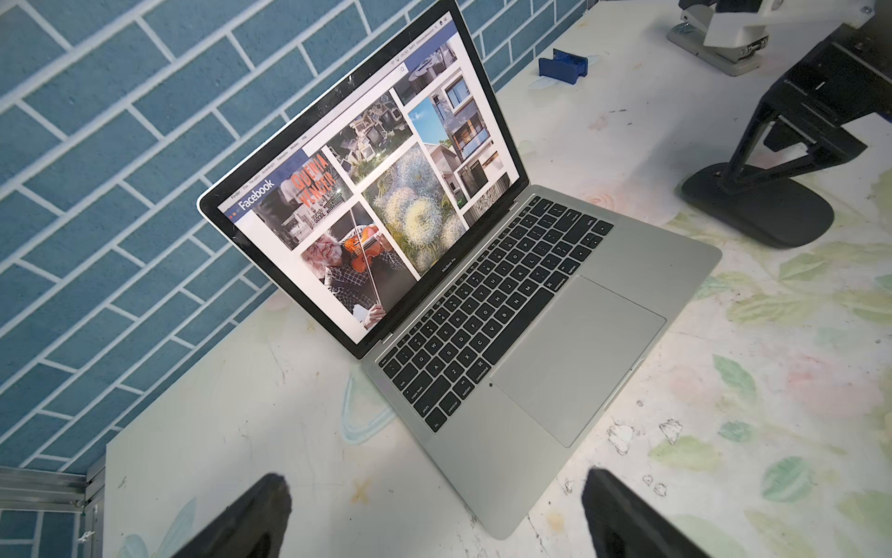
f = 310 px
How far left or right of the fingertips is the slim silver-grey laptop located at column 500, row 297?
Right 6.9 cm.

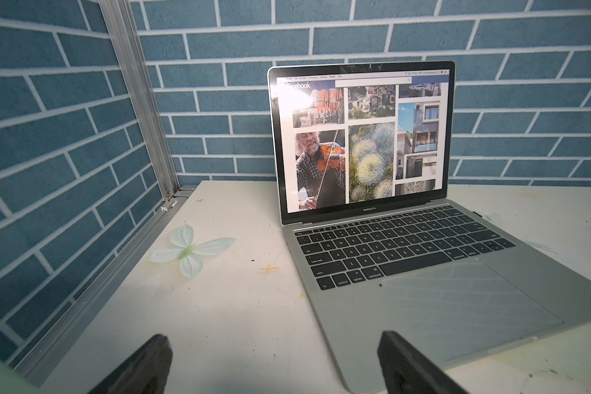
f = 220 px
How far left or right of the fingertips is the laptop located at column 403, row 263?
Right 16.1 cm.

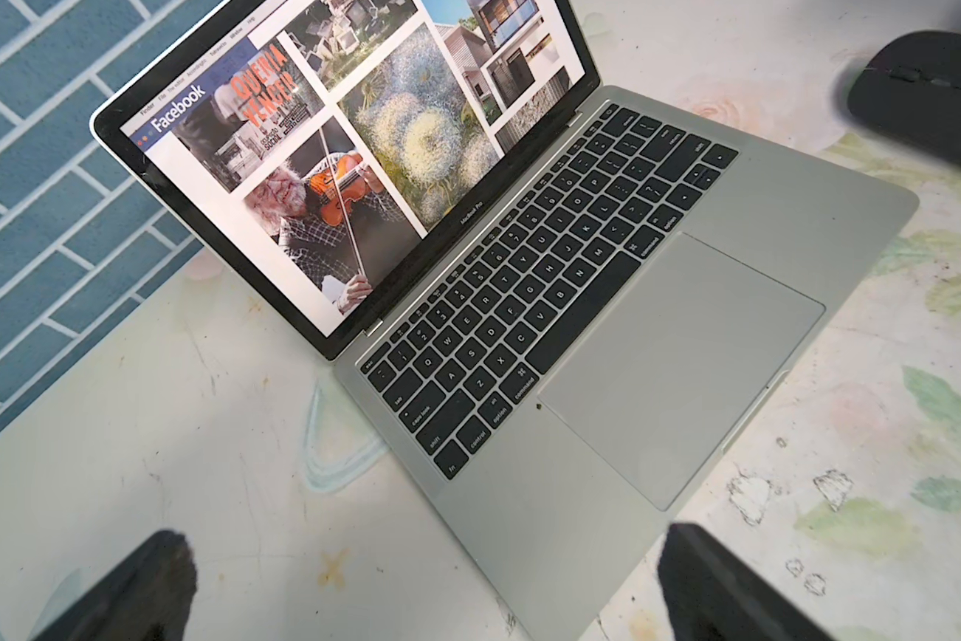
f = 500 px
How far left or right of the fingertips is the slim silver-grey laptop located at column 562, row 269?
Right 9.2 cm.

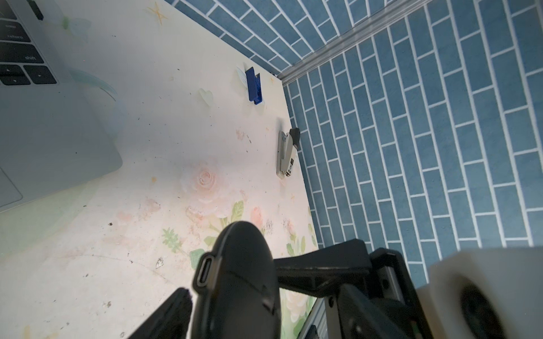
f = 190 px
How far left or right of the fingertips is the laptop?
Left 20.8 cm.

